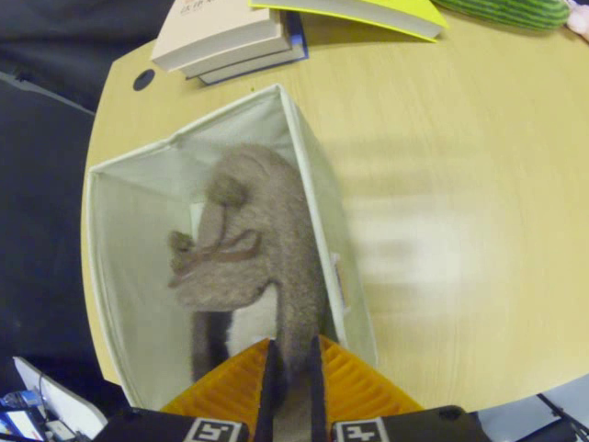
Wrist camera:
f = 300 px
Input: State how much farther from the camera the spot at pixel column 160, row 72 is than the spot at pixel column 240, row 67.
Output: Around 9.2 cm.
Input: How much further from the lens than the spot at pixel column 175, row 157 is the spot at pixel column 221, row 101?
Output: Around 17.9 cm.
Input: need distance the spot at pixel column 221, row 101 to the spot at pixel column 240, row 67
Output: Around 6.6 cm.
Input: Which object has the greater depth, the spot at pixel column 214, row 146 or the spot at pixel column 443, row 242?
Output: The spot at pixel column 443, row 242.
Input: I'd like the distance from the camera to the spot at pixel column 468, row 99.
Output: Around 31.1 cm.
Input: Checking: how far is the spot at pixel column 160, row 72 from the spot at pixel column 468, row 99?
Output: Around 53.0 cm.
